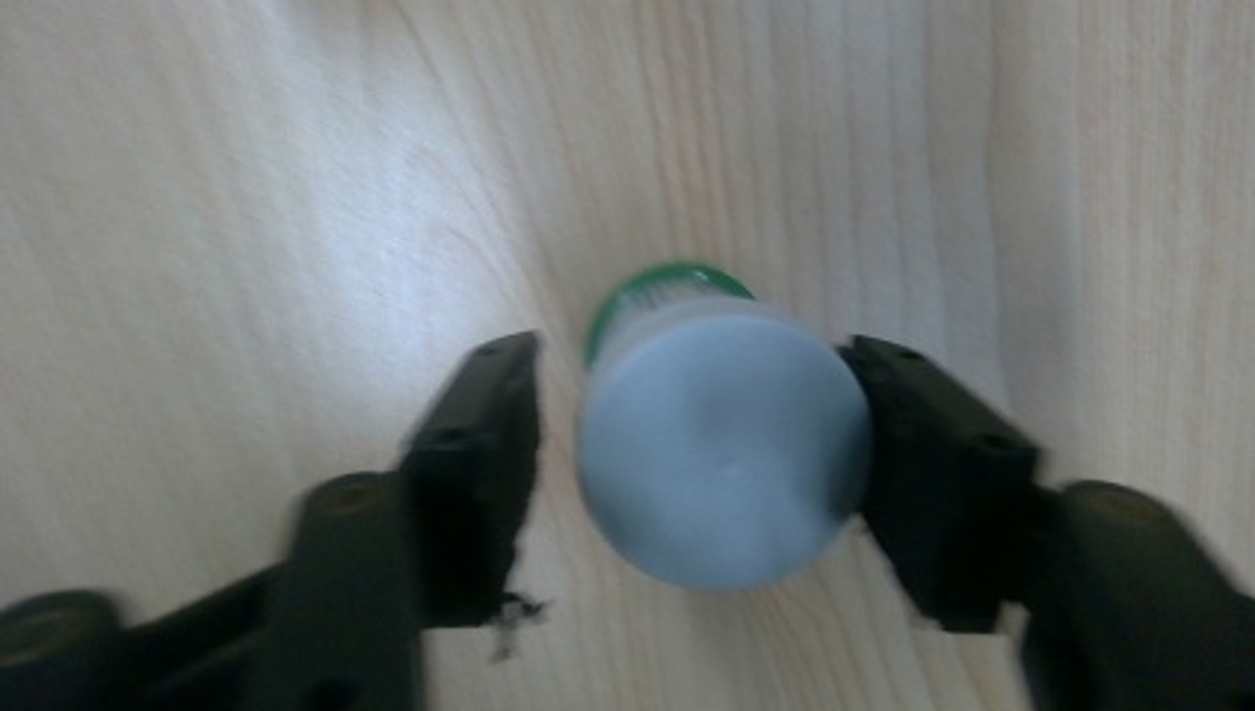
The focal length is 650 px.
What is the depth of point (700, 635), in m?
0.16
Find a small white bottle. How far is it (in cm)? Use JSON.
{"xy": [726, 422], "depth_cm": 8.5}
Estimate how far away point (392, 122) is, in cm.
12.4
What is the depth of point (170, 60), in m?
0.12
